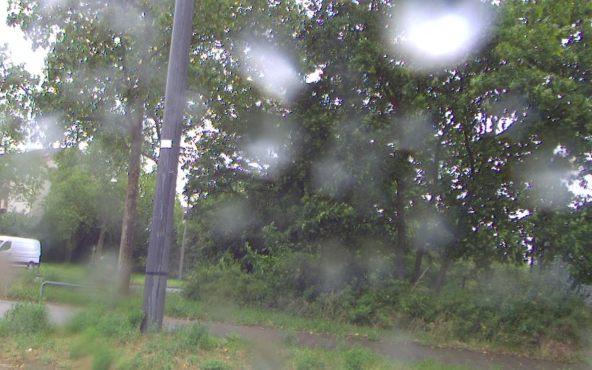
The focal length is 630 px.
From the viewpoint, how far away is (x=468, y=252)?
1812cm

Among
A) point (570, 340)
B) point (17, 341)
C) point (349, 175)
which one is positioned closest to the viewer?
point (17, 341)

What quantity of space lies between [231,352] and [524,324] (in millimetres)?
7914

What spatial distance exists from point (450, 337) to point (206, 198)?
75.7ft

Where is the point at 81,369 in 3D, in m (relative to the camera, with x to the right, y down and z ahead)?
(-2.59, 2.14, 7.15)

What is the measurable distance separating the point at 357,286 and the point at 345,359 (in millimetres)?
9876

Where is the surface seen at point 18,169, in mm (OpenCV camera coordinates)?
(-22459, -1425, 48517)

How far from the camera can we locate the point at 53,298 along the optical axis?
14793 millimetres

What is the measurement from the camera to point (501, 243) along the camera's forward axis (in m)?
16.2

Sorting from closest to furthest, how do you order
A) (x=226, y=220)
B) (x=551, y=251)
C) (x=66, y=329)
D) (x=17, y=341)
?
(x=17, y=341)
(x=66, y=329)
(x=551, y=251)
(x=226, y=220)

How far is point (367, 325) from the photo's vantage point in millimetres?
15586

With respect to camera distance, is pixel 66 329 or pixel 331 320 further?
pixel 331 320

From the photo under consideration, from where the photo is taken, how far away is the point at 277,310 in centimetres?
1774

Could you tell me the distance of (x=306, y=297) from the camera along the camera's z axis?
17.6 m

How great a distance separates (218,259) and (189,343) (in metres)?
21.1

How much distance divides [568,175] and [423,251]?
4.50m

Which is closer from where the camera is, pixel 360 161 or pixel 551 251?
pixel 551 251

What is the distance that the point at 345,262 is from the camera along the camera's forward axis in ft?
64.9

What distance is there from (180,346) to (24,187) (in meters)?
46.6

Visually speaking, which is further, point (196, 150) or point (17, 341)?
point (196, 150)

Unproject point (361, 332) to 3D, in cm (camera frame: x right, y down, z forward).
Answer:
(145, 323, 1439)

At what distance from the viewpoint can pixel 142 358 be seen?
7.79 meters

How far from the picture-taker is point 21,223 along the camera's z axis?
6883 cm
